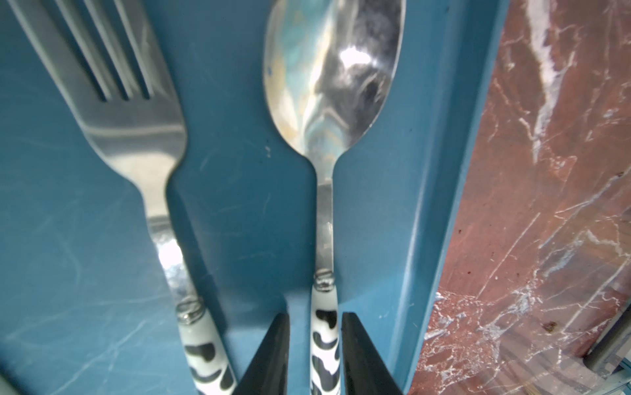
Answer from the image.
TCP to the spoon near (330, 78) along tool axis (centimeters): 0.9
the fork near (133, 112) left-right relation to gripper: left
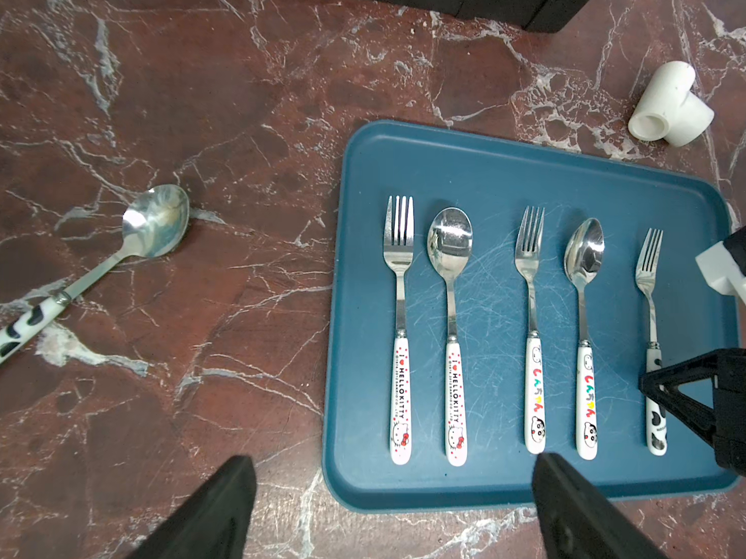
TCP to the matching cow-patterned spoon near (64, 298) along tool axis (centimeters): 12.3
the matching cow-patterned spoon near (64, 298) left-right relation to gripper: left
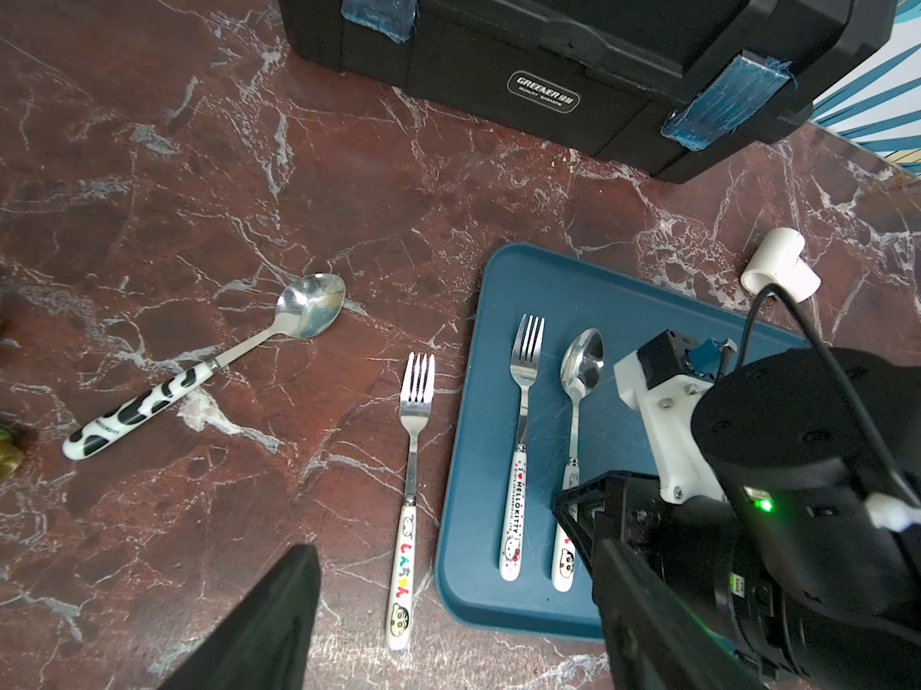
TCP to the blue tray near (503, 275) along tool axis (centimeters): 25.4
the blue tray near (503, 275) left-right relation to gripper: right
